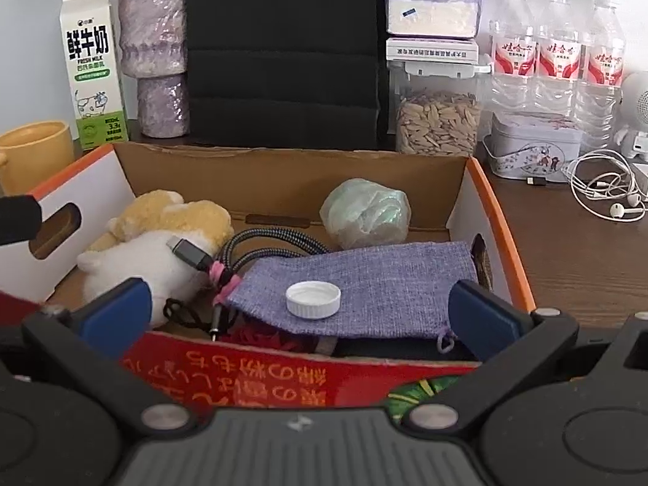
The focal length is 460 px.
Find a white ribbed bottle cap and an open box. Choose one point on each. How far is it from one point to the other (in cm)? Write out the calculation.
White ribbed bottle cap: at (313, 298), depth: about 23.7 cm
Open box: at (498, 217), depth: about 25.4 cm
Offset in the image plane: about 11.7 cm
Depth offset = 25.4 - 23.7 = 1.7 cm
Straight-line distance = sqrt(offset in the image plane^2 + depth offset^2) = sqrt(11.7^2 + 1.7^2) = 11.8 cm
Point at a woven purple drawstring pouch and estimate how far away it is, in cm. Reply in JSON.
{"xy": [381, 285], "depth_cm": 25.4}
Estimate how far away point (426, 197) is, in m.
0.368
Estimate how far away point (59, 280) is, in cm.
31.1
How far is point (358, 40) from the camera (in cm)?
49.7
